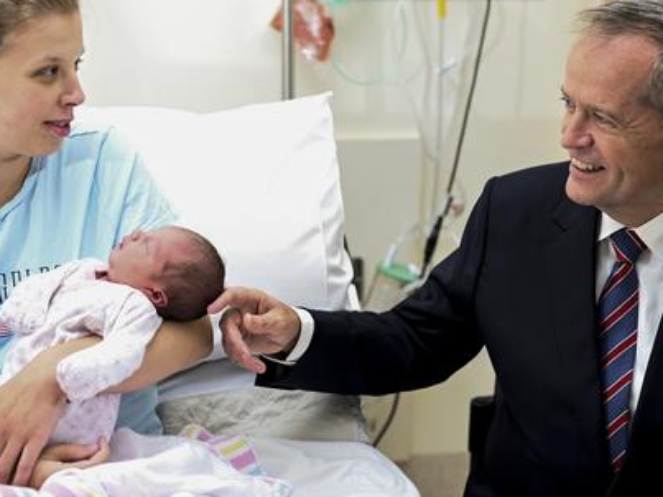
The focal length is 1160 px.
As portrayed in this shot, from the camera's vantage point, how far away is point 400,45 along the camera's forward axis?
2591 mm

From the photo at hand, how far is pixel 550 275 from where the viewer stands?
67.1 inches

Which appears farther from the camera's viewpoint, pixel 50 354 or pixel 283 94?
pixel 283 94

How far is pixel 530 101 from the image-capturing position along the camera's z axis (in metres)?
2.71

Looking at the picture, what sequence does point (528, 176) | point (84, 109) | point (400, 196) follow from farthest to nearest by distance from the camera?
point (400, 196), point (84, 109), point (528, 176)

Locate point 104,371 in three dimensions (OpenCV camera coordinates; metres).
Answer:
(-0.29, 0.16, 1.48)

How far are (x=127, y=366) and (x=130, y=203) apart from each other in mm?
359

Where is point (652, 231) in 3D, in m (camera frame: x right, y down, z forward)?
(0.45, -0.02, 1.63)

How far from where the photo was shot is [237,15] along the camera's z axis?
2500 mm

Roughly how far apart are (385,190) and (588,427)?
110 centimetres

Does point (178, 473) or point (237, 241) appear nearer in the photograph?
point (178, 473)

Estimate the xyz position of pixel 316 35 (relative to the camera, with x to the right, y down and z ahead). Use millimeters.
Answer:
(-32, -463, 2509)

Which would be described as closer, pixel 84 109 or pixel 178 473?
pixel 178 473

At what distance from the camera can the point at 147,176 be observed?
1.81 meters

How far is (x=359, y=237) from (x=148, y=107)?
603 millimetres

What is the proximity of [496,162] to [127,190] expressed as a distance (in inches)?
46.9

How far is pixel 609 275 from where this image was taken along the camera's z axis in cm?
168

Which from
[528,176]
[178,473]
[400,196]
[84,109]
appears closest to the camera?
[178,473]

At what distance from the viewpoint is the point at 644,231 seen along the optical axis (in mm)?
1637

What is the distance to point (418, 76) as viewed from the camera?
2626 mm

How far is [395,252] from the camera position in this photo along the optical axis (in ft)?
8.87

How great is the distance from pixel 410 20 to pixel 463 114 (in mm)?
255

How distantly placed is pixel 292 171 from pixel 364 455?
575 mm
